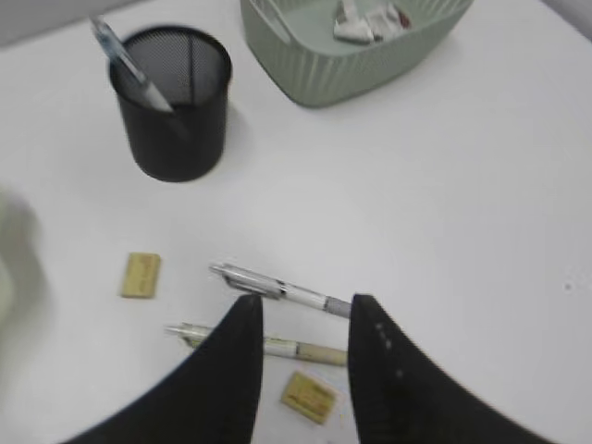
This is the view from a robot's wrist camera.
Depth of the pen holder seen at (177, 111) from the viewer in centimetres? 29.5
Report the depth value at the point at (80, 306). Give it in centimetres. 32.4
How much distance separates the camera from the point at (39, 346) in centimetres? 30.9
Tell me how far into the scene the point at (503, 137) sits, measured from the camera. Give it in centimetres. 45.8
